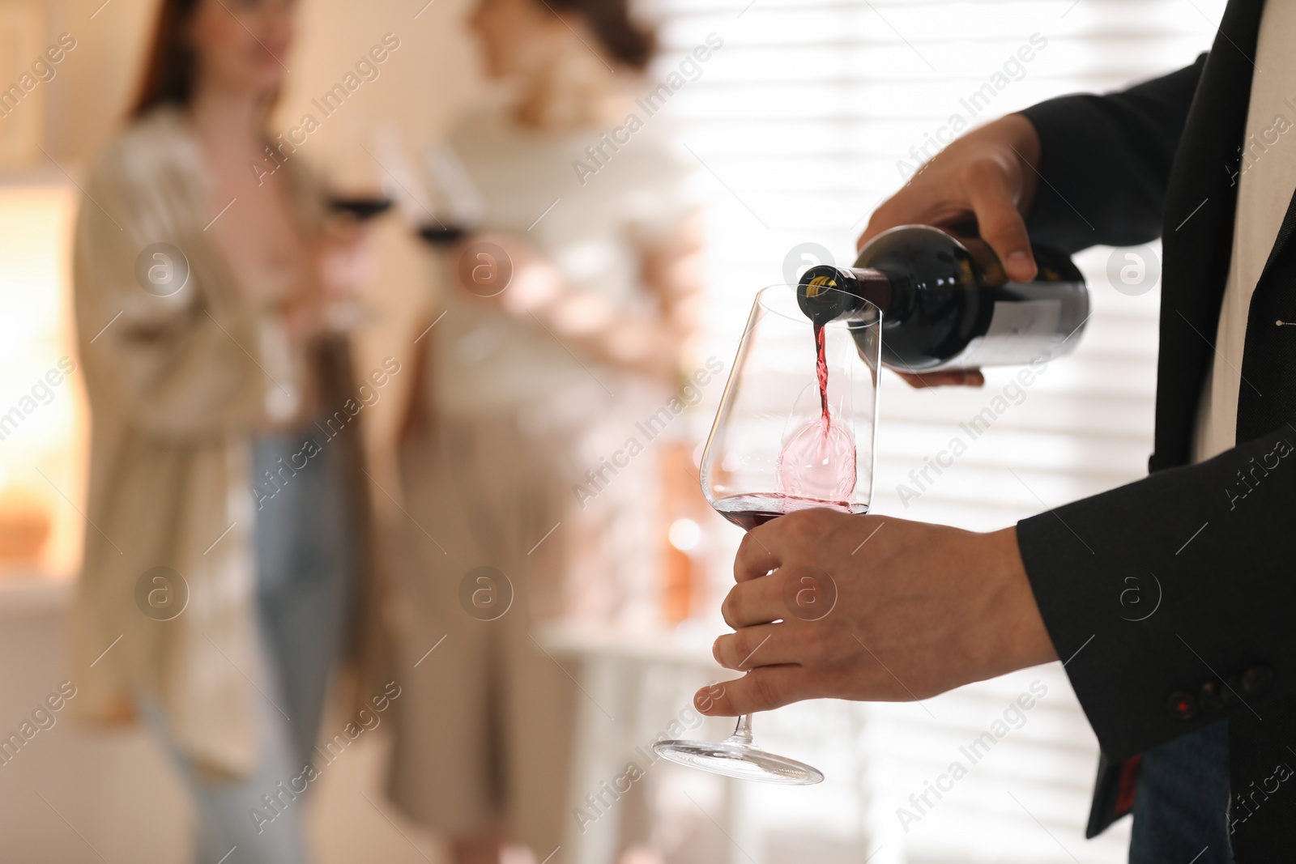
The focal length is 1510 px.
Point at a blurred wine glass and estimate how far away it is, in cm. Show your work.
Position in the image: (447, 197)
Endpoints: (442, 142), (453, 244)
Size in the image = √((453 − 442)² + (244 − 142)²) = 103 px
Physical size ≈ 10.0 cm
Distance from the camera = focal length × physical size / size in the image = 1510 × 10.0 / 103 = 146.6 cm
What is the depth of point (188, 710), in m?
1.491
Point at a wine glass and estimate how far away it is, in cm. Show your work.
Position in the image: (790, 464)
Endpoints: (735, 775), (833, 289)
Size in the image = √((833 − 735)² + (775 − 289)²) = 496 px
Physical size ≈ 22.1 cm
Distance from the camera = focal length × physical size / size in the image = 1510 × 22.1 / 496 = 67.3 cm
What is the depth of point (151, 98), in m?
1.558
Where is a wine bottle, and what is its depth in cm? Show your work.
Position in the image: (950, 300)
Endpoints: (797, 285), (1088, 317)
Size in the image = √((1088 − 797)² + (317 − 285)²) = 293 px
Physical size ≈ 14.9 cm
Distance from the camera = focal length × physical size / size in the image = 1510 × 14.9 / 293 = 76.8 cm
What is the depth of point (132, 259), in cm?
147.3
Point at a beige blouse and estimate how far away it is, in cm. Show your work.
Position in the image: (172, 446)
Endpoints: (161, 109), (192, 757)
Size in the image = √((192 − 161)² + (757 − 109)²) = 649 px
Physical size ≈ 64.6 cm
Distance from the camera = focal length × physical size / size in the image = 1510 × 64.6 / 649 = 150.3 cm
